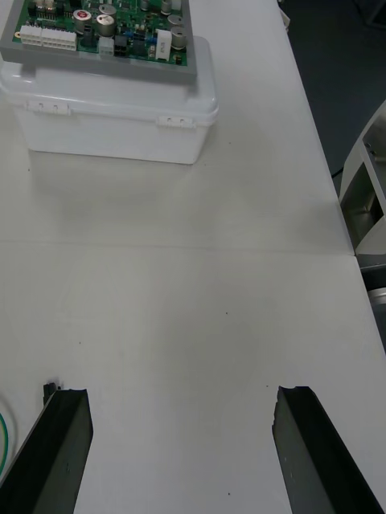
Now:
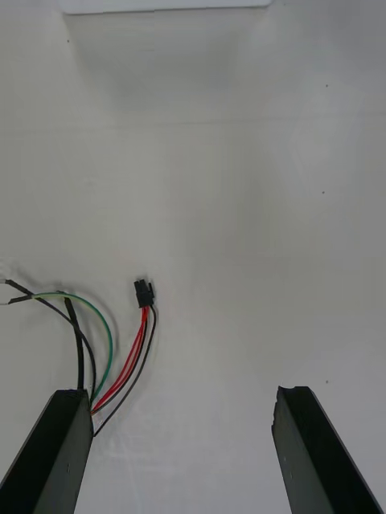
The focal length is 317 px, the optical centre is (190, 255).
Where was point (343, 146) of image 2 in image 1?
[245, 274]
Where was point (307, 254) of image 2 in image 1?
[209, 366]
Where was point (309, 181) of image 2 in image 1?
[215, 301]
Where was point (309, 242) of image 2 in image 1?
[211, 355]
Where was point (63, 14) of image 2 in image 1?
[29, 149]
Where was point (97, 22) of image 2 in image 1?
[56, 159]
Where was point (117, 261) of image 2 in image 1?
[31, 363]
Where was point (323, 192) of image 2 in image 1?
[227, 311]
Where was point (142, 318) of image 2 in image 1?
hidden
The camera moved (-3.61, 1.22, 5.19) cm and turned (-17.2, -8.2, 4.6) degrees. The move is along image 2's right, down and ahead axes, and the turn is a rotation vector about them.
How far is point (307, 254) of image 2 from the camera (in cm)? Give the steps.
In image 1: (209, 366)
Lens distortion: small
Corrected for the turn = (209, 366) rotated by (17.2, 8.2, -4.6) degrees = (258, 264)
Parallax in x = 258 - 307 = -49 px
Pixels from centre = 258 - 190 = 68 px
Depth = (focal length · move right - pixels from centre · move ahead) / parallax = (317 · (-3.61) - 68 · 5.19) / (-49) = (-1144.37 - 352.92) / (-49) = -1497.29 / (-49) = 30.6 cm
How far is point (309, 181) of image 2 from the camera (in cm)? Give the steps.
In image 1: (215, 301)
Lens distortion: small
Corrected for the turn = (215, 301) rotated by (17.2, 8.2, -4.6) degrees = (262, 201)
Parallax in x = 262 - 309 = -47 px
Pixels from centre = 262 - 190 = 72 px
Depth = (focal length · move right - pixels from centre · move ahead) / parallax = (317 · (-3.61) - 72 · 5.19) / (-47) = (-1144.37 - 373.68) / (-47) = -1518.05 / (-47) = 32.3 cm
